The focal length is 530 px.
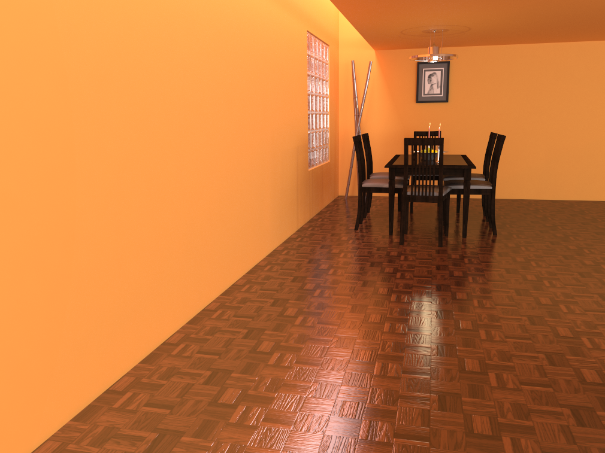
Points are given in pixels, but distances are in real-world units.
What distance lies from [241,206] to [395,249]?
127 cm

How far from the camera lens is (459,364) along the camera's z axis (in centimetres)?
207

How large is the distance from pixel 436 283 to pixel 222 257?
1.24 m

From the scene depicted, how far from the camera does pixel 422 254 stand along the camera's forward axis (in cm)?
375

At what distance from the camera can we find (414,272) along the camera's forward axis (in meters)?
3.30

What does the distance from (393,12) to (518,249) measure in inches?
77.7

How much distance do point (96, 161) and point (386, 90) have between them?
16.2 ft

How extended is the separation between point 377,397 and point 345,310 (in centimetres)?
85

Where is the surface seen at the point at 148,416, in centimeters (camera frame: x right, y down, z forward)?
(-50, 62, 174)

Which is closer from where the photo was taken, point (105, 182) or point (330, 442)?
point (330, 442)

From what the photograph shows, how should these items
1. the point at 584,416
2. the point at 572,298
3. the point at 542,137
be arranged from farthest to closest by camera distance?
the point at 542,137 → the point at 572,298 → the point at 584,416

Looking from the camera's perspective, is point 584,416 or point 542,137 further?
point 542,137

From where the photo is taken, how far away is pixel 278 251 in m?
3.89

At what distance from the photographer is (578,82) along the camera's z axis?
5.76 m

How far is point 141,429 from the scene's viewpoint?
1.67 meters

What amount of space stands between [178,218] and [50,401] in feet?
3.26

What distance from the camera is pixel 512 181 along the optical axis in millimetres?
6113

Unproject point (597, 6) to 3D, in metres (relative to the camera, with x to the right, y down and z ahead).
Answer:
(2.13, -1.59, 3.83)

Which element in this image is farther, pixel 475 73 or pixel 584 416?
pixel 475 73

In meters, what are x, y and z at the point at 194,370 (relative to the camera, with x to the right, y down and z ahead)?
(-0.42, 0.56, 2.06)

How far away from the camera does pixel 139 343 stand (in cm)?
213

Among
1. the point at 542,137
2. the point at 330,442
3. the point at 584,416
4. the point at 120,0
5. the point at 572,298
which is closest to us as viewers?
the point at 330,442

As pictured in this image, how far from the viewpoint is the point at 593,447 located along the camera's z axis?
1544mm
